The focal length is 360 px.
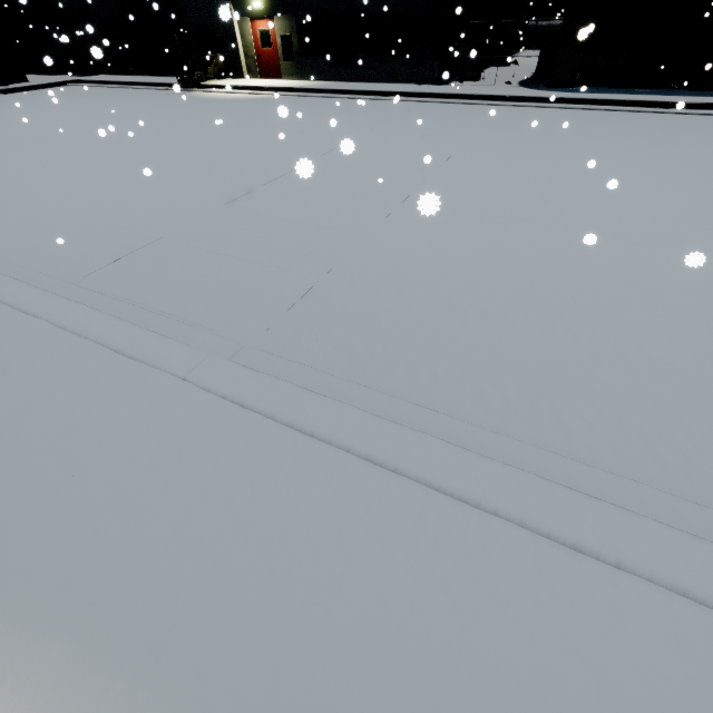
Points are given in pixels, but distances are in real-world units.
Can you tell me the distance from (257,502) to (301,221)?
495 cm

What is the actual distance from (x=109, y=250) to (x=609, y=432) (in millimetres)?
6701

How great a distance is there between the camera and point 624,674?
1.60m

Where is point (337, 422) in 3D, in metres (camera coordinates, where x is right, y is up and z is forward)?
(-0.14, -0.48, 2.59)

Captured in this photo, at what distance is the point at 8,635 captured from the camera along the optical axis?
1774 mm

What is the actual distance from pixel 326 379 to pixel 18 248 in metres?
5.83

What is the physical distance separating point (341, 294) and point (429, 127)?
9253 millimetres

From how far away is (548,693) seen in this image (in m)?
1.56

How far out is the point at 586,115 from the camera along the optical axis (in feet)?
37.6

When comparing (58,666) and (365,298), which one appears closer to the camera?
(58,666)

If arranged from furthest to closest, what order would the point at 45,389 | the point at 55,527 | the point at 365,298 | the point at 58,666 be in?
the point at 365,298, the point at 45,389, the point at 55,527, the point at 58,666

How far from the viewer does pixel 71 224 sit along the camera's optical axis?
6199 millimetres

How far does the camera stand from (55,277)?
15.4 ft

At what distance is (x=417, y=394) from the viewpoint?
318cm

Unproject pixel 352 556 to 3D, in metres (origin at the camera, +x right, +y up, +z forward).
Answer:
(-0.02, -1.11, 1.99)

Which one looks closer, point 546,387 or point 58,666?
point 58,666

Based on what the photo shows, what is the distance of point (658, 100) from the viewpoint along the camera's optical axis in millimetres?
11469

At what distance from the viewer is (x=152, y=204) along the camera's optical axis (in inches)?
267

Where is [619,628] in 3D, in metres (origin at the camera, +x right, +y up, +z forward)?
(1.27, -1.32, 1.72)

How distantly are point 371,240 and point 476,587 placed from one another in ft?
15.2

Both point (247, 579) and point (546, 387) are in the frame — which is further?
point (546, 387)

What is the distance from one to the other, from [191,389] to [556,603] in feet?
9.21

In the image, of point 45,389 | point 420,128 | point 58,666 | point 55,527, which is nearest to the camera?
point 58,666
